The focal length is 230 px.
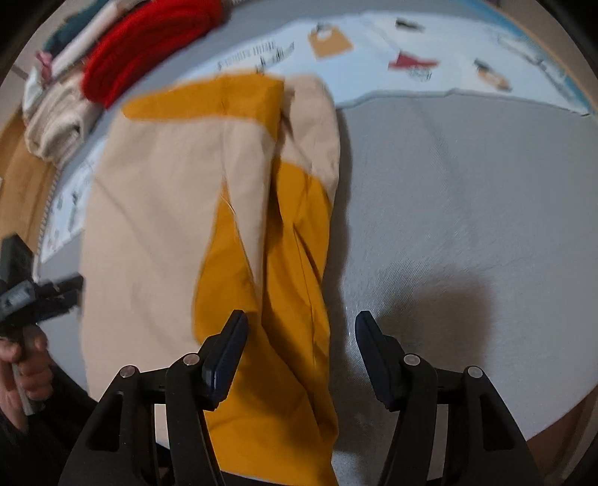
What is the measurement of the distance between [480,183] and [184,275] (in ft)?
0.834

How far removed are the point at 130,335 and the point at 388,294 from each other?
0.214 metres

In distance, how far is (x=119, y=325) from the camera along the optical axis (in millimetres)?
149

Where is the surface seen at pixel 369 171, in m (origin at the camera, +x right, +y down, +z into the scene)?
(0.062, -0.073, 0.189)

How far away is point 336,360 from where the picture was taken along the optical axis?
16.5 centimetres

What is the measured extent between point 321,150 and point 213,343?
0.412 feet

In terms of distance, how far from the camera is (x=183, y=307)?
141 millimetres

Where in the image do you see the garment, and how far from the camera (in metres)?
(179, 209), 0.150 metres

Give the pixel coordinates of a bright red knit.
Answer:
(146,41)

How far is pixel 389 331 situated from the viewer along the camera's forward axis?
15.9 centimetres

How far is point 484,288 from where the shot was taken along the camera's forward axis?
0.140 meters

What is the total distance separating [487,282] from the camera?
0.140 m

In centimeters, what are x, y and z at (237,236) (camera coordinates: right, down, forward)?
(-3.6, -1.0, 13.3)

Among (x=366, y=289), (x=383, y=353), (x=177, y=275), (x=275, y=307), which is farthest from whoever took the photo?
(x=366, y=289)

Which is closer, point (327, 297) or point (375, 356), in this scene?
point (375, 356)

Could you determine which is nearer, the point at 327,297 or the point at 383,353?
the point at 383,353

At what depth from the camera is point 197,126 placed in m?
0.159

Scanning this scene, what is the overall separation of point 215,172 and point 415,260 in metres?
0.162

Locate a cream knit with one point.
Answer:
(56, 123)

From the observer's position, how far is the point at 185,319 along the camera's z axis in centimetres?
14.1
